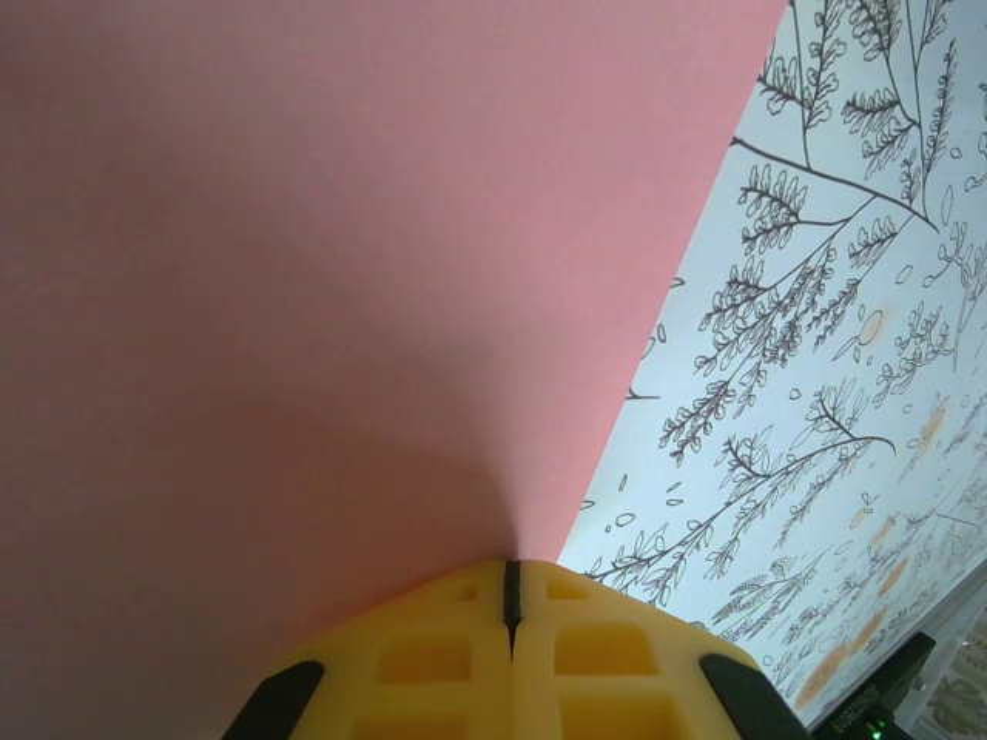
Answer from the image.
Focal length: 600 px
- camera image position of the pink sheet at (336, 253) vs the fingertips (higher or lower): higher
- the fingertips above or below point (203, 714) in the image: above
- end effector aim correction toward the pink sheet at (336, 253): left 0.7 inches, up 2.3 inches
